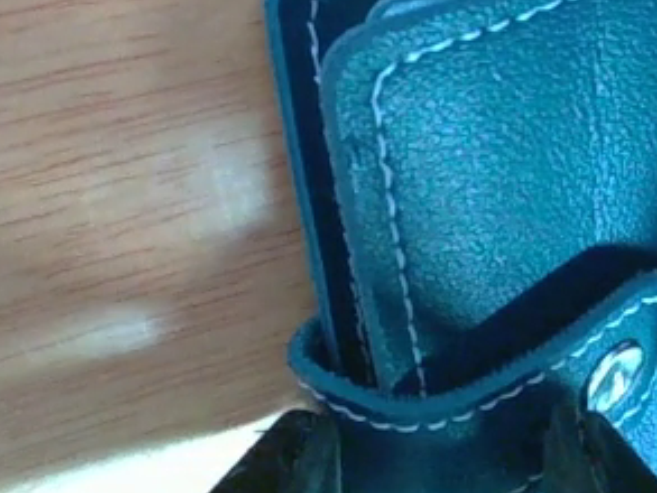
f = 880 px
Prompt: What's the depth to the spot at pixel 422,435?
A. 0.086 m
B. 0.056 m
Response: A

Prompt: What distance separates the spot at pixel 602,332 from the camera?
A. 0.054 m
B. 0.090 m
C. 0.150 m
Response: B

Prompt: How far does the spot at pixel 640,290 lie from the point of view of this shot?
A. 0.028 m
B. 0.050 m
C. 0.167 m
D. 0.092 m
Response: D

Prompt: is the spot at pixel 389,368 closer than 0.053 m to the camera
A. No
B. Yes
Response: A

